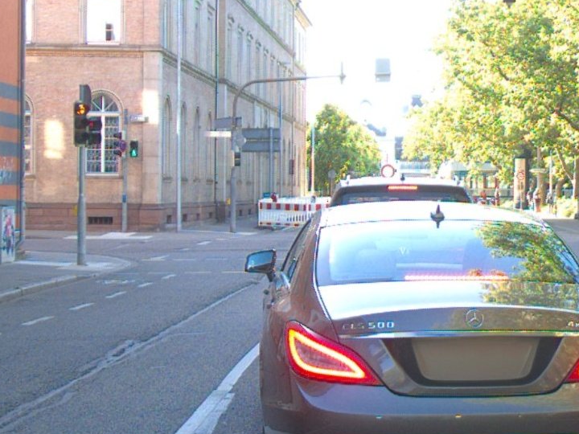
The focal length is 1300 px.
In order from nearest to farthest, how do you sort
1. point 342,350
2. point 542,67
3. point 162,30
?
point 342,350, point 162,30, point 542,67

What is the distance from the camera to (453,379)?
5634 millimetres

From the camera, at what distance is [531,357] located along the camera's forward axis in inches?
223

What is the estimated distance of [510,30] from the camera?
72.2m

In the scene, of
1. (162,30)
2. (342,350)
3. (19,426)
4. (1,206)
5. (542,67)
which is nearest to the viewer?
(342,350)

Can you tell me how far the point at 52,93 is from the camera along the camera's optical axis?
45.3m

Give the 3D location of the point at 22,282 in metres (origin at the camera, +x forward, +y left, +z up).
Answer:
(21.53, 4.24, -0.99)

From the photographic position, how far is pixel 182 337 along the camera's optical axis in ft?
46.1

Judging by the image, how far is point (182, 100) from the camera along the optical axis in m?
49.2

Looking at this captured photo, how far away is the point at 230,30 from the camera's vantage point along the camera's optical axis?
196ft

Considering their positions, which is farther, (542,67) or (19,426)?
(542,67)

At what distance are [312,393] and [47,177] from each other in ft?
133

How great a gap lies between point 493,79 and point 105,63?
3307cm

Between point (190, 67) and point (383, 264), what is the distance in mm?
44007

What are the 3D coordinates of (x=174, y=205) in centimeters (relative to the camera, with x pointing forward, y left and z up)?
(4751, 408, 39)

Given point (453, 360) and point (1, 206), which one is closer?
point (453, 360)

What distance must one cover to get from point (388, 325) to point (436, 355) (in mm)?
255

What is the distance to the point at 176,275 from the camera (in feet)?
79.8

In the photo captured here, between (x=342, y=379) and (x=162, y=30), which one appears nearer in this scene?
(x=342, y=379)

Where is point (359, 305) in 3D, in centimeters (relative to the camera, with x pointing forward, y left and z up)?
(563, -30, -36)

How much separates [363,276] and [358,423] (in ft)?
2.42

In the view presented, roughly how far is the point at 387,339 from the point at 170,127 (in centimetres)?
4226

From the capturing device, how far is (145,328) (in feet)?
50.0
